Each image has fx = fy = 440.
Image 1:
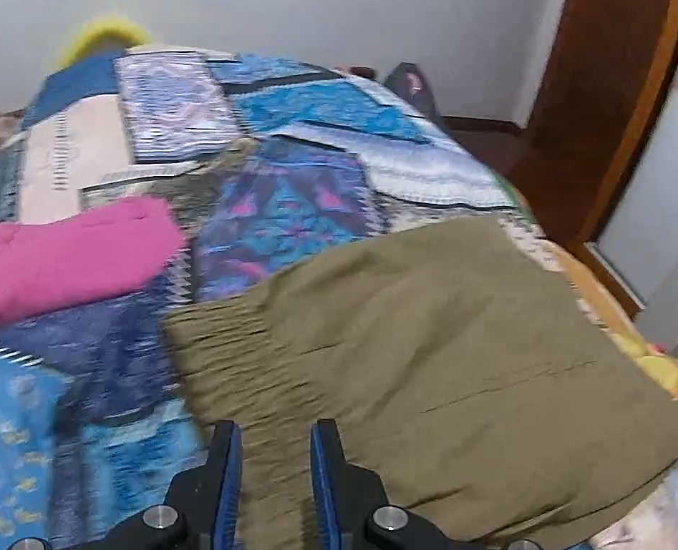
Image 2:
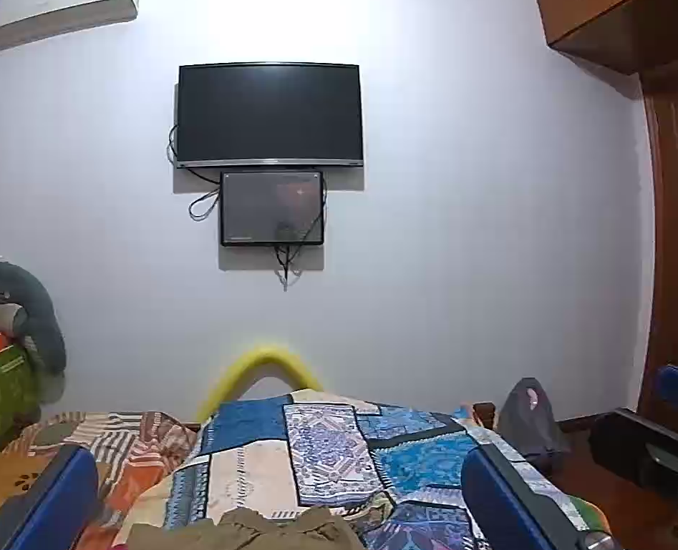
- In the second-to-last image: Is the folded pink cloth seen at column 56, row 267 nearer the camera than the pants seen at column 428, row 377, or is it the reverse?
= pants
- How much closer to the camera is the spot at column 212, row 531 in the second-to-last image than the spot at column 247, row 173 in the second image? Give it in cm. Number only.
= 153.2
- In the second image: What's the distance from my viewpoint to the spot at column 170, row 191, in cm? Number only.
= 161.2
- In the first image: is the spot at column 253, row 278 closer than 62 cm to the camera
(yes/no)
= Yes.
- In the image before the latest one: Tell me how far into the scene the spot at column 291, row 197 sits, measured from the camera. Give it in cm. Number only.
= 43.0
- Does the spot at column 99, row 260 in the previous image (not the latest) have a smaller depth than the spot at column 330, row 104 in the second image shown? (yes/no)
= Yes.
